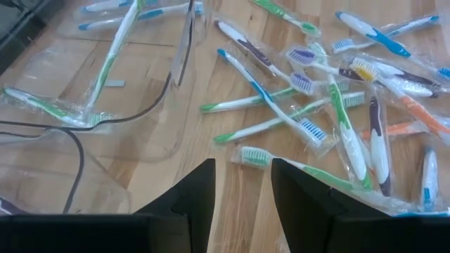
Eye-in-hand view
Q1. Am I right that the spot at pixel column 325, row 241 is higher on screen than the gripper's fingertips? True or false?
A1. False.

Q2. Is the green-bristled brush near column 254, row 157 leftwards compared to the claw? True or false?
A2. False.

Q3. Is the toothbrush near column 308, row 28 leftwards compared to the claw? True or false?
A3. False.

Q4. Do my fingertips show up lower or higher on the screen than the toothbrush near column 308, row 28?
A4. Lower.

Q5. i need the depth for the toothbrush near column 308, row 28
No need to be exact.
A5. Approx. 33 cm.

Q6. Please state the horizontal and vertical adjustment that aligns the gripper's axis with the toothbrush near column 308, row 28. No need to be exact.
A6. 11 cm to the right, then 8 cm up.

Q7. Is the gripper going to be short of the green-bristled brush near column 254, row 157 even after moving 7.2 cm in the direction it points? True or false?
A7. True.

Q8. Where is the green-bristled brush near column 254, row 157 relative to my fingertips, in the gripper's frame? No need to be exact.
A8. 2 cm to the right, then 5 cm down, then 11 cm forward.

